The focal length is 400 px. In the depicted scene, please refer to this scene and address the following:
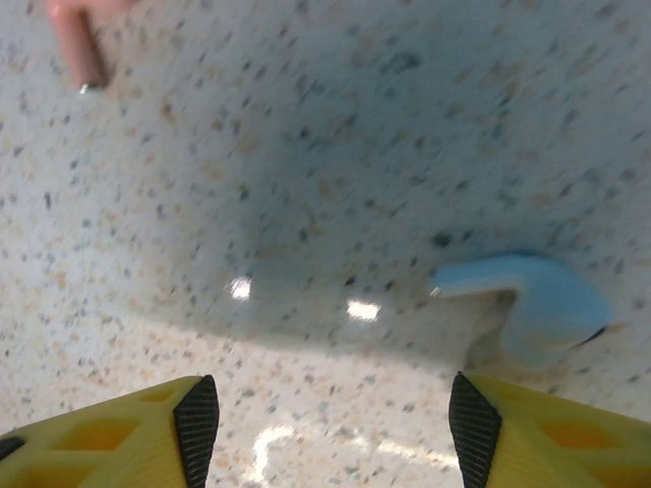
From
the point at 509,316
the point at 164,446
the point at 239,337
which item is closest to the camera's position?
the point at 164,446

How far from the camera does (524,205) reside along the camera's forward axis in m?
0.079

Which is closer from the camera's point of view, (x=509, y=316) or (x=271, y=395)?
(x=509, y=316)

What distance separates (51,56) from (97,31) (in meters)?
0.015

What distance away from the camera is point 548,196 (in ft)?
0.254

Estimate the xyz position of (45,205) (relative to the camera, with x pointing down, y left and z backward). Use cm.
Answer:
(-1.2, 7.8, -10.9)

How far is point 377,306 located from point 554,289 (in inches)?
1.50

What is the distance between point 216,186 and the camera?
0.094 metres

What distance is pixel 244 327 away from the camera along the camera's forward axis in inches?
4.19

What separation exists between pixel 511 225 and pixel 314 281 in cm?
4.5

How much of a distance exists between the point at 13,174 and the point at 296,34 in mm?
88

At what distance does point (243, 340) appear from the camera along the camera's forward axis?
0.108 m

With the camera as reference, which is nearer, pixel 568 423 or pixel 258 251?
pixel 568 423

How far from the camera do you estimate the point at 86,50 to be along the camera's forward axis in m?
0.087

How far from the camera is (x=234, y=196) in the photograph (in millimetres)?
94

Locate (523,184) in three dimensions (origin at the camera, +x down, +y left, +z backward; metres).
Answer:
(-0.013, -0.039, -0.078)

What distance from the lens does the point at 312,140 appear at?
0.085m

